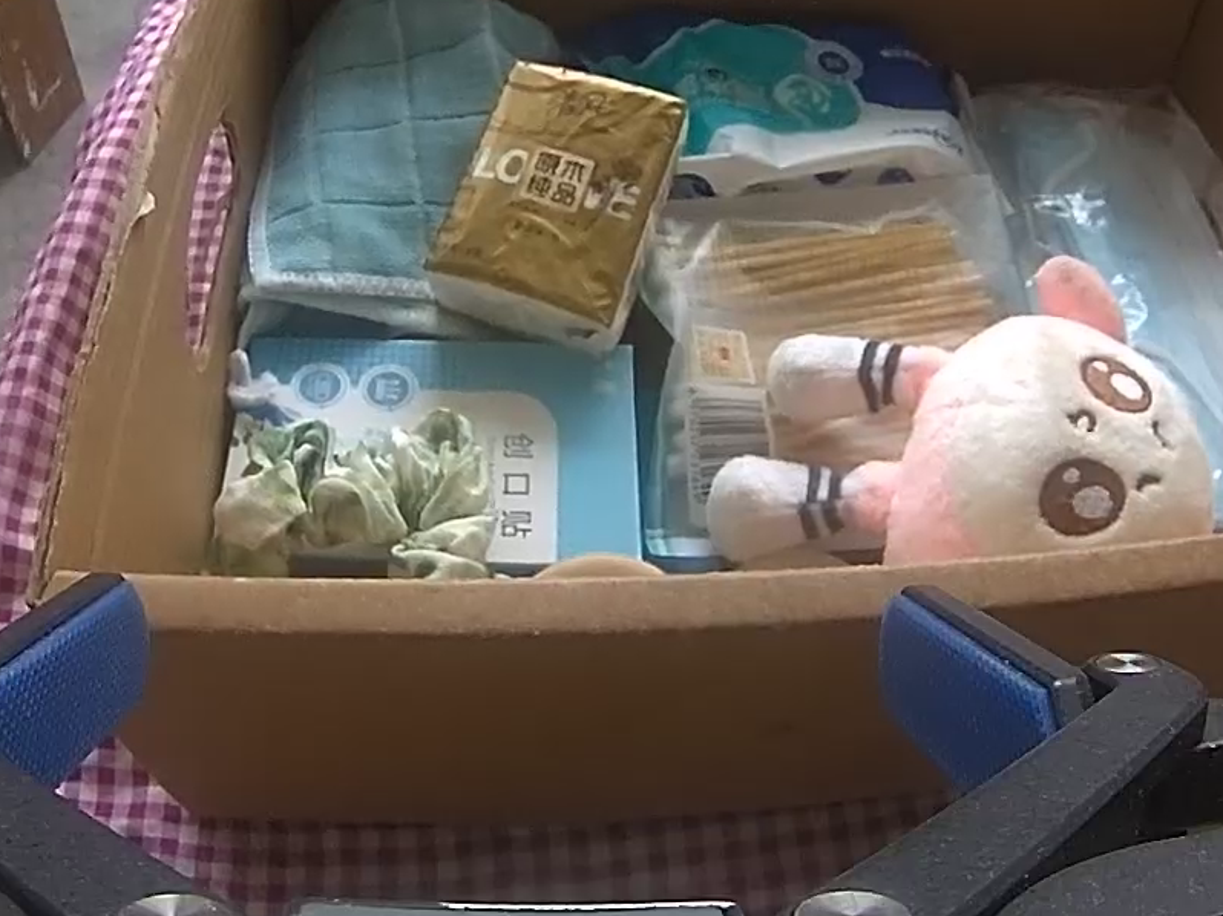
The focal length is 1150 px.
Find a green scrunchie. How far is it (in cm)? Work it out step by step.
Location: (344, 493)
Opposite edges: (222, 491), (489, 491)
Apparent size = 489 - 222 = 267 px
Physical size ≈ 6.0 cm
Depth = focal length × physical size / apparent size = 1150 × 6.0 / 267 = 25.8 cm
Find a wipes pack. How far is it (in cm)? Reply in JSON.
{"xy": [773, 95], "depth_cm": 35.6}
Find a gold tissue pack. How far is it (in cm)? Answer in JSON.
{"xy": [558, 202], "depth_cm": 29.8}
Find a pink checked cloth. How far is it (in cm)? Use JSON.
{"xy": [20, 418], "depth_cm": 30.5}
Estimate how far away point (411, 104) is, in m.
0.335
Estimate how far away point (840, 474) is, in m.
0.272
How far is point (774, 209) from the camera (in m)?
0.330
